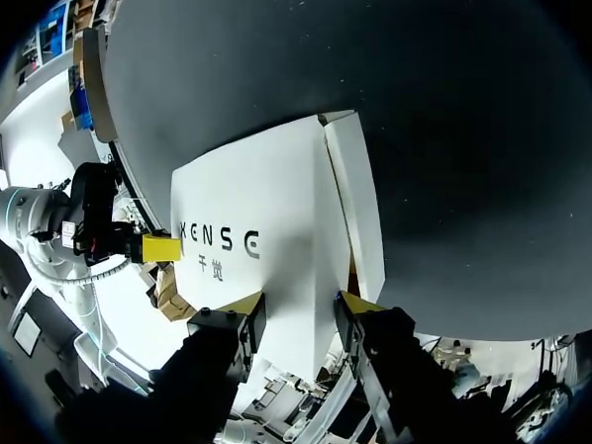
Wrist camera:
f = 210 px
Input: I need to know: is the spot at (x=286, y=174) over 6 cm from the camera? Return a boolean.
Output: True
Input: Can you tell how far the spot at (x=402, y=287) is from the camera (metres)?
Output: It's roughly 0.158 m from the lens.
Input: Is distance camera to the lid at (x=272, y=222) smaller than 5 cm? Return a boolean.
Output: False
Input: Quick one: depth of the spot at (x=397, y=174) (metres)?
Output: Roughly 0.111 m.
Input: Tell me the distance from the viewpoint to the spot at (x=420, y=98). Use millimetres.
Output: I'd say 78 mm.
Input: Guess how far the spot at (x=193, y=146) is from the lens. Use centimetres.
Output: Approximately 21.9 cm.
